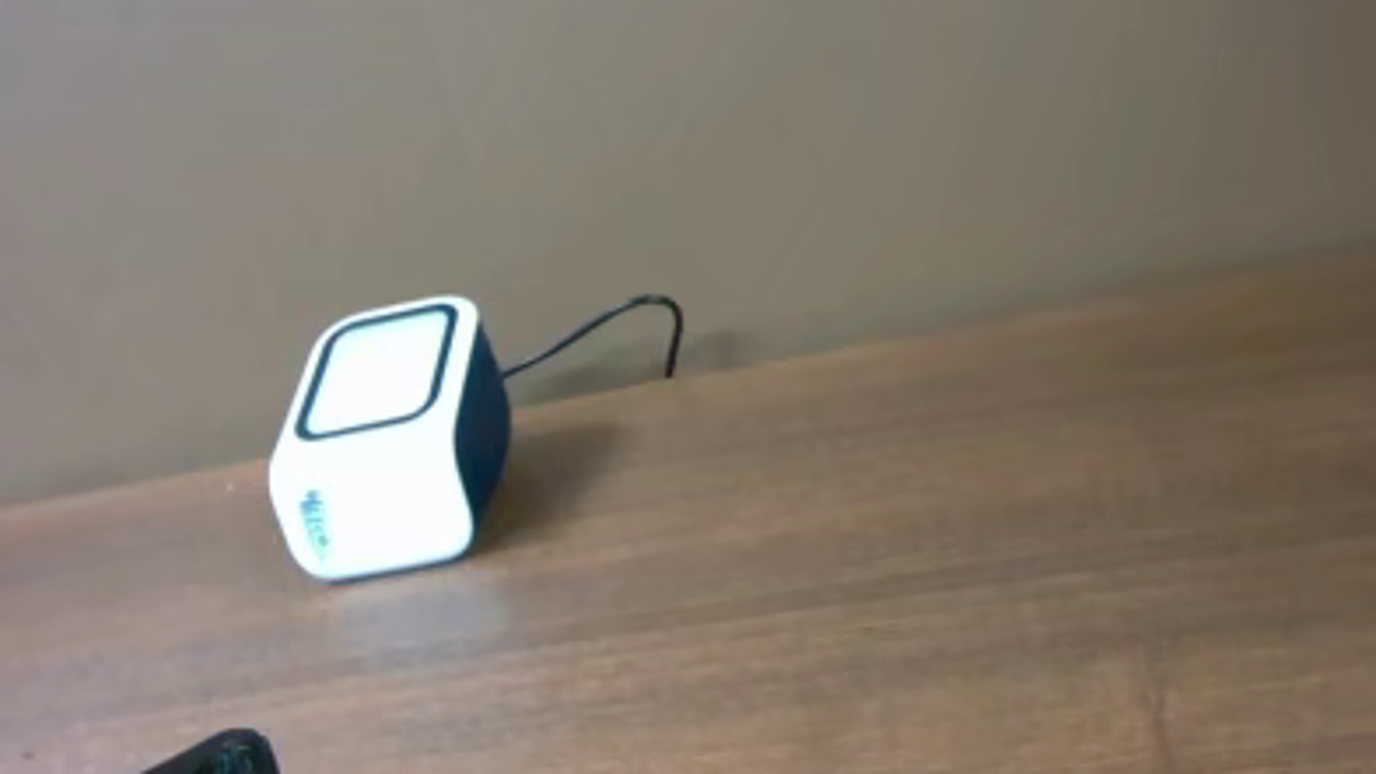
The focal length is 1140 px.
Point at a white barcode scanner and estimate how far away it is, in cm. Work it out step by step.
Location: (397, 429)
Edges: (271, 462), (508, 415)
Apparent span = sqrt((508 - 271)**2 + (462 - 415)**2) = 242 px
Actual span ~ 11.0 cm
Depth = focal length * actual span / apparent span = 1140 * 11.0 / 242 = 51.8 cm
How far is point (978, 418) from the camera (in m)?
0.532
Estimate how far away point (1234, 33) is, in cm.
57.7
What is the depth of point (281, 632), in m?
0.497
